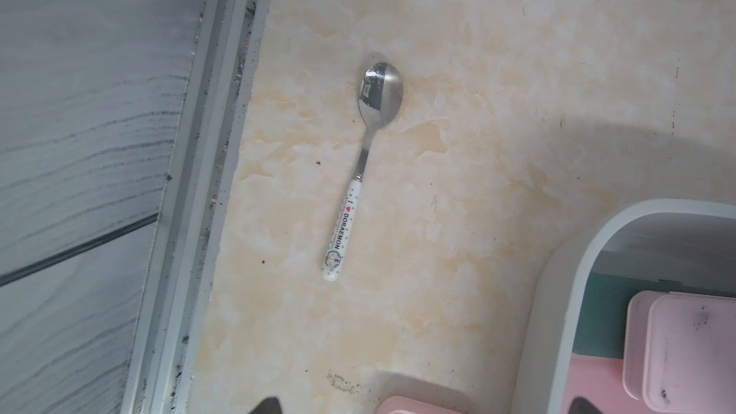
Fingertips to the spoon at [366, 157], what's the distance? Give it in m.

~0.217 m.

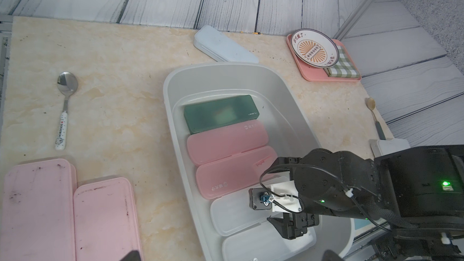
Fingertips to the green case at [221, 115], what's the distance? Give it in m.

~0.381 m.

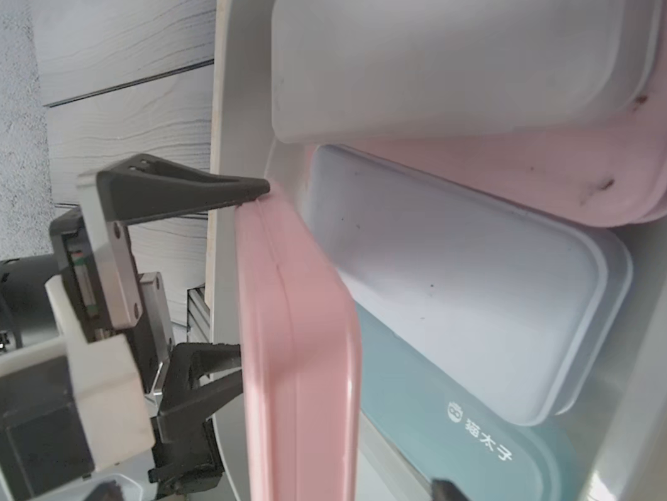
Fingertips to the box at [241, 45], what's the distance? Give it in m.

~0.314 m.

